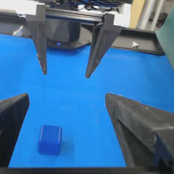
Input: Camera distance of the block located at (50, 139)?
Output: 0.427 m
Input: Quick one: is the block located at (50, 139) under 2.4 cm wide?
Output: no
